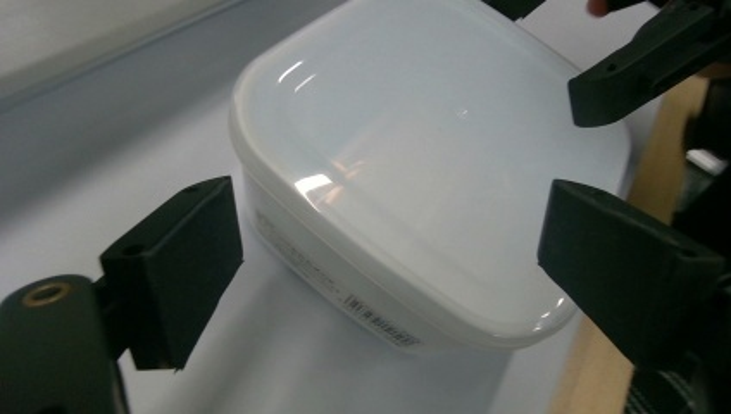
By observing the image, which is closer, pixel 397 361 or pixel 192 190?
pixel 192 190

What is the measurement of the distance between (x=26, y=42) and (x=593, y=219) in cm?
20.5

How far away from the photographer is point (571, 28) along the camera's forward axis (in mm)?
305

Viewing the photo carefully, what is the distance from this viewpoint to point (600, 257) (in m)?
0.07

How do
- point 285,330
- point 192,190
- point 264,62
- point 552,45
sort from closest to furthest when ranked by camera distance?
point 192,190
point 264,62
point 285,330
point 552,45

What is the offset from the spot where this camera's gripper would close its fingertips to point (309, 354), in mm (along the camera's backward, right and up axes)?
(-24, -30, -52)

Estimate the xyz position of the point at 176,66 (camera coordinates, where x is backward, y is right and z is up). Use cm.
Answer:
(-18.0, -9.1, 6.8)

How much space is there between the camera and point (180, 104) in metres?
0.17

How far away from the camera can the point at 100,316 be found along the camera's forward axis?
0.06m

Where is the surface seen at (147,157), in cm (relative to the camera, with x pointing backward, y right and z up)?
(-15.5, -9.1, 2.1)

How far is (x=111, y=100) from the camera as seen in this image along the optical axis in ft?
0.53

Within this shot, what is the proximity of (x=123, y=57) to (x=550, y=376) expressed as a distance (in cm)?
23.9

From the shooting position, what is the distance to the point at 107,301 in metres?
0.07

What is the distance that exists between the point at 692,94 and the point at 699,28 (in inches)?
11.97

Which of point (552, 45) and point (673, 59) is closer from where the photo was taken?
point (673, 59)

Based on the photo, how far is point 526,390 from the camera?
15.2cm

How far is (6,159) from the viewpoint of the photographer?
0.456ft

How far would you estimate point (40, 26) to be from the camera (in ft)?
0.50

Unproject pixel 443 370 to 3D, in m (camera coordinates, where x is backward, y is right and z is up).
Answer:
(-0.147, 0.031, -0.064)

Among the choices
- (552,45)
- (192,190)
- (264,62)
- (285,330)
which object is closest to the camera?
(192,190)

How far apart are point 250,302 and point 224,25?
0.495 feet

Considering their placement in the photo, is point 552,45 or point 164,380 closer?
point 164,380

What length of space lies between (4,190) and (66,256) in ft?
0.11

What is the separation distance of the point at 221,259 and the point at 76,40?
133mm

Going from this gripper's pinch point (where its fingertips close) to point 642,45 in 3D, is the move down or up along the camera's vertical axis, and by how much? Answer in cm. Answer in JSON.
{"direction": "up", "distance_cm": 5.3}

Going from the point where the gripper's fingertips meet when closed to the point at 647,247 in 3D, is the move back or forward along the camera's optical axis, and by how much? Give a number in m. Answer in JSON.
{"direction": "back", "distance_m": 0.047}

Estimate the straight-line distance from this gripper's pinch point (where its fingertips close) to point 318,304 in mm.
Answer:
57
